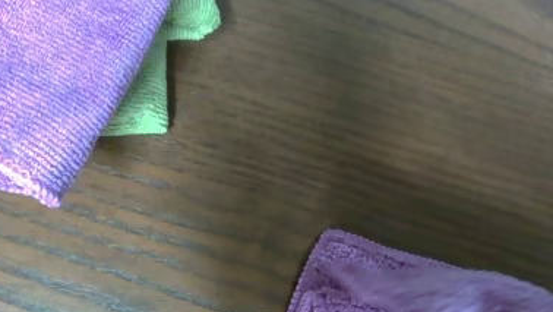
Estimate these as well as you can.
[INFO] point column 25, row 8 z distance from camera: 15.2 cm
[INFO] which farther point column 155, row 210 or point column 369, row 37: point column 369, row 37
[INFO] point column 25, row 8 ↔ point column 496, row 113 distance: 22.0 cm
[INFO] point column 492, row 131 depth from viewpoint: 24.8 cm
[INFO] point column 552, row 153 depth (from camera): 25.2 cm
